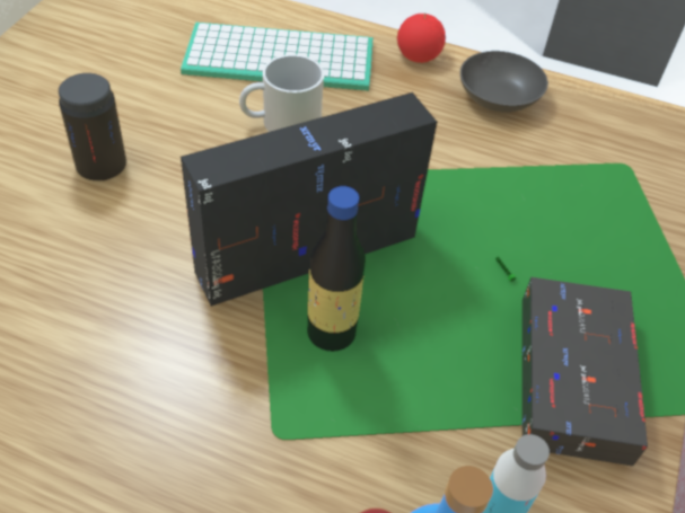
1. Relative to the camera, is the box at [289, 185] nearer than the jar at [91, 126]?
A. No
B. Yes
B. Yes
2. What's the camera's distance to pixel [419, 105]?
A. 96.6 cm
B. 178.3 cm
A. 96.6 cm
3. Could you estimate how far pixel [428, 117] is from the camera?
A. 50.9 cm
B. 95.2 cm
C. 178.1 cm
B. 95.2 cm
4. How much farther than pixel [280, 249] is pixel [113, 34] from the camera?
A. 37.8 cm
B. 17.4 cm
A. 37.8 cm
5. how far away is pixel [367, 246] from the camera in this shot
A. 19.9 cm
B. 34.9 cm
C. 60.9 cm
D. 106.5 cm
D. 106.5 cm
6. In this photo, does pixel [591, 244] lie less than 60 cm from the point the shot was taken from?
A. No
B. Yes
A. No
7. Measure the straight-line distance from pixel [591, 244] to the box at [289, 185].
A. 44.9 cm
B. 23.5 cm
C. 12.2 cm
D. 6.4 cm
A. 44.9 cm
